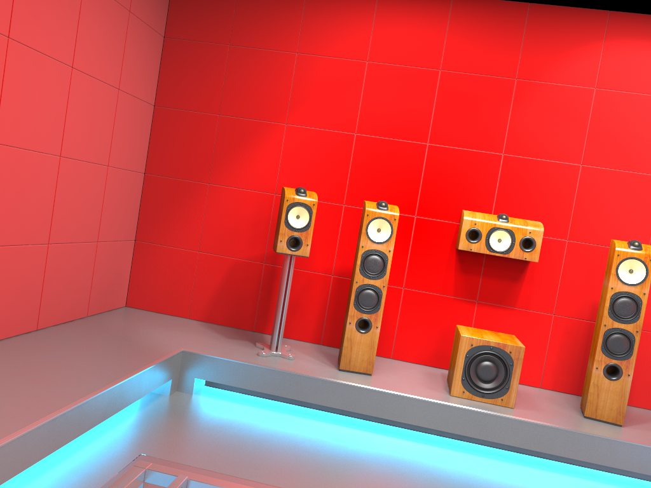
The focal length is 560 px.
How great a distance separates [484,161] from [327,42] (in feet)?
4.45

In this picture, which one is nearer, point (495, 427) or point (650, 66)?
point (495, 427)

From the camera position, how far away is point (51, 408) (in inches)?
86.7

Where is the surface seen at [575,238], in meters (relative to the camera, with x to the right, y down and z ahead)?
(1.64, -0.04, 3.70)

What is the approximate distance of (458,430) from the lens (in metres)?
3.07

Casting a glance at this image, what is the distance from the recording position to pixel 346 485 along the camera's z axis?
2490mm

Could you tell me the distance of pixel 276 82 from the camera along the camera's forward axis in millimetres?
3978

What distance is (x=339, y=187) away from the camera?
12.9 ft

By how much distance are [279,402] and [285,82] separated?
85.4 inches

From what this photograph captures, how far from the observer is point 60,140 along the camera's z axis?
3.14m

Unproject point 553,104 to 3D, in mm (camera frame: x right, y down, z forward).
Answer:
(1493, -914, 3692)

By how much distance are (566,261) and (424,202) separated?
101cm

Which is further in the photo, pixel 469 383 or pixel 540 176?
pixel 540 176

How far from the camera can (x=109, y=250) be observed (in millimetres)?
3843

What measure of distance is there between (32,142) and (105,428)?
59.2 inches

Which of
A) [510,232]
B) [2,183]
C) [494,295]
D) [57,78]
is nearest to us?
[2,183]

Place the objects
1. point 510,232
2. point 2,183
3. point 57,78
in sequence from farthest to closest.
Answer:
point 510,232 → point 57,78 → point 2,183

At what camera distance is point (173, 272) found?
414 cm

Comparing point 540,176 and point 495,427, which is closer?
point 495,427

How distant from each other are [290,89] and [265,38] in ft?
1.35

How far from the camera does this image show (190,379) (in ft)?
10.8

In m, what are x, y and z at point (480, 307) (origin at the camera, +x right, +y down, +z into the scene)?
(1.04, 0.43, 3.80)

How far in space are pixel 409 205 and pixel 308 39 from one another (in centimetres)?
136
